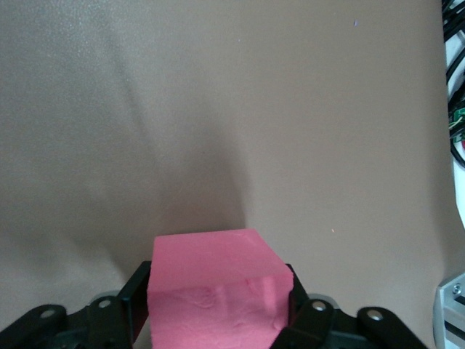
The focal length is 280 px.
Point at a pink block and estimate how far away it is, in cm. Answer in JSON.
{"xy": [220, 286], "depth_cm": 10.8}
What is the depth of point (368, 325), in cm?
9.9
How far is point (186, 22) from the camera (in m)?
0.15
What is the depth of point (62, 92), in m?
0.14
